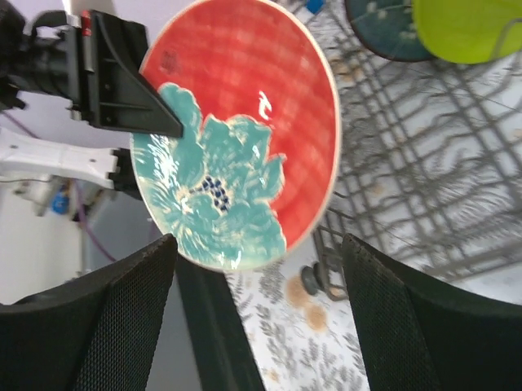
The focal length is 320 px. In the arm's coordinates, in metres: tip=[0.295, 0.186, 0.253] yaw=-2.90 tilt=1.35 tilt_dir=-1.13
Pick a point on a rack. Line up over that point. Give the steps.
Rack: pixel (428, 191)
Spot straight below the gripper: (422, 289)
Offset right in the picture ~ 0.025 m
Offset up in the picture ~ 0.097 m
Picture right, in the arm's axes = (cos(yaw), sin(yaw)) = (cos(-2.90), sin(-2.90)) = (-0.971, -0.239)
Picture up, in the arm's axes = (-sin(yaw), cos(yaw)) = (0.239, -0.971)
Move = offset right * picture right + offset up * picture up = 0.025 * (-0.971, -0.239) + 0.097 * (0.239, -0.971) = (-0.001, -0.100) m
Goal = tip + move = (0.295, 0.186) + (-0.001, -0.100) = (0.294, 0.086) m
Length of the move = sqrt((-0.001)**2 + (-0.100)**2) = 0.100 m
Lined up before the move (within 0.02 m)? 0.100 >= 0.02, so no
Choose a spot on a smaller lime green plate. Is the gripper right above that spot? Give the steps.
Smaller lime green plate: pixel (461, 30)
Spot straight below the gripper: (422, 289)
Offset right in the picture ~ 0.095 m
Offset up in the picture ~ 0.220 m
Picture right, in the arm's axes = (cos(yaw), sin(yaw)) = (cos(-2.90), sin(-2.90)) = (-0.971, -0.239)
Picture up, in the arm's axes = (-sin(yaw), cos(yaw)) = (0.239, -0.971)
Move = offset right * picture right + offset up * picture up = 0.095 * (-0.971, -0.239) + 0.220 * (0.239, -0.971) = (-0.040, -0.236) m
Goal = tip + move = (0.295, 0.186) + (-0.040, -0.236) = (0.255, -0.050) m
Length of the move = sqrt((-0.040)**2 + (-0.236)**2) = 0.239 m
Lined up (within 0.02 m)? 0.239 >= 0.02, so no
